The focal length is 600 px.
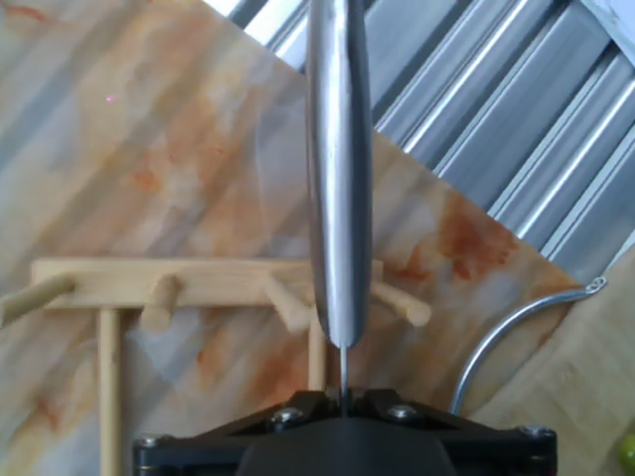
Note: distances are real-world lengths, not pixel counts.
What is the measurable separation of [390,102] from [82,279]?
6.66 inches

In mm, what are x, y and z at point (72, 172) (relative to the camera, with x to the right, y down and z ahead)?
(-110, -29, 277)

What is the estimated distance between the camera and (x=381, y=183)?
30.3 cm

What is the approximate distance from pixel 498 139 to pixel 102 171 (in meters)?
0.198

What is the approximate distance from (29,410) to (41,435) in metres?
0.013

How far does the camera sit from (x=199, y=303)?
0.279 meters

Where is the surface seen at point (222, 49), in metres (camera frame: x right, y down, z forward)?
(-0.044, -0.089, 0.284)

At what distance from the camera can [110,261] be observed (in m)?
0.275

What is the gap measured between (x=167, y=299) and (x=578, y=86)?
0.794ft

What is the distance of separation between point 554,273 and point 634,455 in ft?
0.321

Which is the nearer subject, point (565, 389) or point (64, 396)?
point (64, 396)

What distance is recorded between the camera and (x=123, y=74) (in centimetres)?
27.8

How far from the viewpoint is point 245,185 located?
290 mm

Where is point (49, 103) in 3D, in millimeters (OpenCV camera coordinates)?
(-118, -59, 274)

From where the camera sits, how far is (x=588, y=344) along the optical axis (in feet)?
1.018

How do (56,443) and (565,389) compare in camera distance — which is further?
(565,389)

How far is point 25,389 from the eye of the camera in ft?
0.923

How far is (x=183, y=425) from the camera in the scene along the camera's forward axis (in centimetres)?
29.3

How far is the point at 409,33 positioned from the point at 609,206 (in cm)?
14.8

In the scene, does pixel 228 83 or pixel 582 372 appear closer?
pixel 228 83

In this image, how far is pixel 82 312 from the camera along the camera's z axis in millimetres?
283
